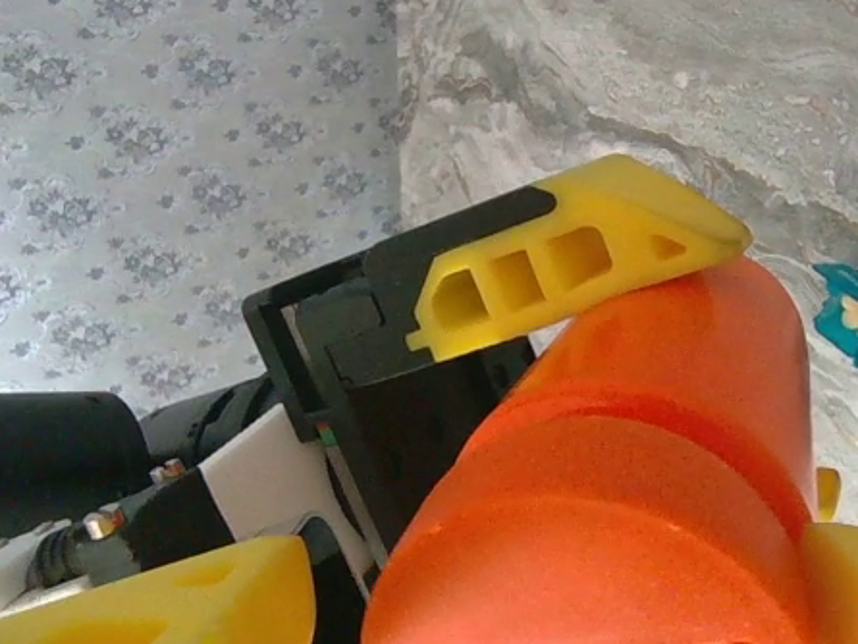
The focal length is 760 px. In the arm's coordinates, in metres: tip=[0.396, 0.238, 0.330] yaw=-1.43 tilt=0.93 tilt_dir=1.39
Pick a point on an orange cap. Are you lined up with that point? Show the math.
Orange cap: at (594, 583)
Going straight down, the gripper lands at: (552, 565)
Error right in the image ≈ 0.017 m
Error up in the image ≈ 0.010 m, ignoring height (the point only appears below the landing spot because of the viewpoint)
Image right, in the arm's axes = (cos(yaw), sin(yaw)) = (cos(-1.43), sin(-1.43)) = (0.140, -0.990)
Image up, in the arm's axes = (-sin(yaw), cos(yaw)) = (0.990, 0.140)
Move = error right × image right + error up × image up = 0.017 × (0.140, -0.990) + 0.010 × (0.990, 0.140) = (0.012, -0.015) m
New position = tip + move = (0.396, 0.238) + (0.012, -0.015) = (0.408, 0.223) m
Distance to move = √(0.012² + (-0.015)²) = 0.019 m
Lined up (within 0.02 m)? 0.019 < 0.02, so yes
